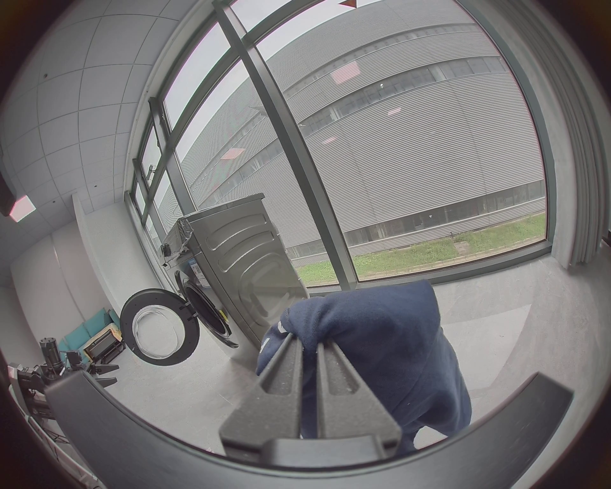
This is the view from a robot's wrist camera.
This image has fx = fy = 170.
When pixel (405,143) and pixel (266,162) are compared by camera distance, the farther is pixel (266,162).
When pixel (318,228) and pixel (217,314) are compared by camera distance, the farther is pixel (318,228).
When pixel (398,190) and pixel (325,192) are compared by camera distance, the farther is pixel (325,192).
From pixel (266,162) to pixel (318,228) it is 0.593 m.
